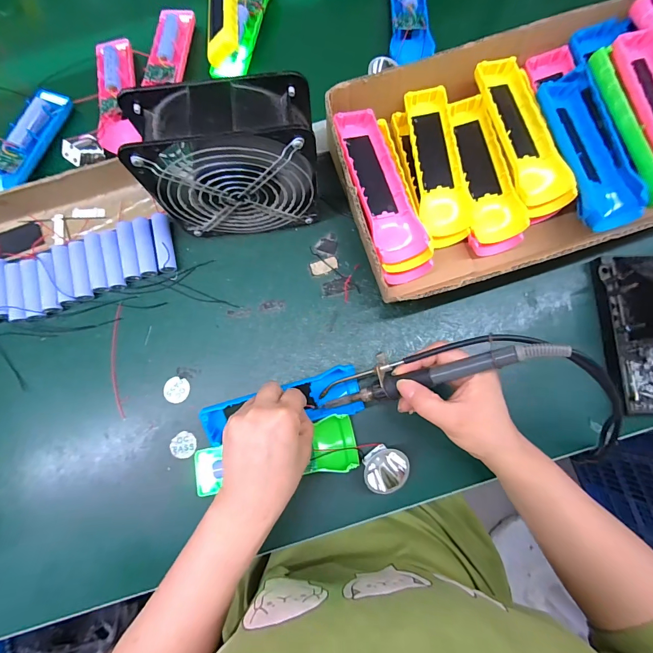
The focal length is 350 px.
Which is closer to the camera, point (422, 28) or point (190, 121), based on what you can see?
point (190, 121)

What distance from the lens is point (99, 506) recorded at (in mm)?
359

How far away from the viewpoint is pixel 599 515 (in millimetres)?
269

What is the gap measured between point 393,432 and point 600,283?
26.6 centimetres

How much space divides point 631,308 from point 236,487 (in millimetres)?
397

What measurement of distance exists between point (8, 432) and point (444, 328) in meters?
0.477

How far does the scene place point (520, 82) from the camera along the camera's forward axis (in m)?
0.362

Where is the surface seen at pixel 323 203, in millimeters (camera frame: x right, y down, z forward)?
(-3, -140, 400)

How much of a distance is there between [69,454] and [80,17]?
0.774m

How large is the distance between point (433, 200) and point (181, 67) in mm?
355

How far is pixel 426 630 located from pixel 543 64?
20.91 inches

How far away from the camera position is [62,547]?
1.158 ft

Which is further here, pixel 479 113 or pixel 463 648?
pixel 479 113

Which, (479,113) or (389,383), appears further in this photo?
(479,113)

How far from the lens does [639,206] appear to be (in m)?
0.323

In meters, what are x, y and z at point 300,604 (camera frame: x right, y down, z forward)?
(-0.017, 0.180, 0.228)

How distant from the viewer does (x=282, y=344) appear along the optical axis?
37.9cm

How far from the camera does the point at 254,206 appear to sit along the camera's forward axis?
34.1 centimetres

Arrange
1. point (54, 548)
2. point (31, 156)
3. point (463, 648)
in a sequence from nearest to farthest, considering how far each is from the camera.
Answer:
point (463, 648) → point (54, 548) → point (31, 156)

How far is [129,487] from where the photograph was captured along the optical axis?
360mm

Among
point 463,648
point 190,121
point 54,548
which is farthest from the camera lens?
point 54,548

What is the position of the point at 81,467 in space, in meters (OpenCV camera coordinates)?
(-0.256, 0.147, 0.368)

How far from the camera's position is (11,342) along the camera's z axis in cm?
38.7
